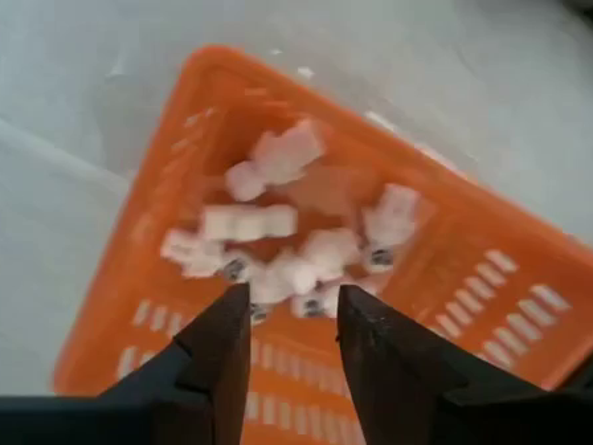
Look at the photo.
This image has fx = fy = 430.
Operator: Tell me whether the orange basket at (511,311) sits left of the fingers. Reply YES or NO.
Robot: NO
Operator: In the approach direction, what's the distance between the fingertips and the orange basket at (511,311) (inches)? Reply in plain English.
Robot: Along where the gripper points, the separation between its tips and the orange basket at (511,311) is 1.9 in.
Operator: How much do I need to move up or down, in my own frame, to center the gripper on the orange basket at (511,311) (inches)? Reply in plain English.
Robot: According to the wrist camera, the orange basket at (511,311) sits relative to the claw's center line at 1.1 in down.
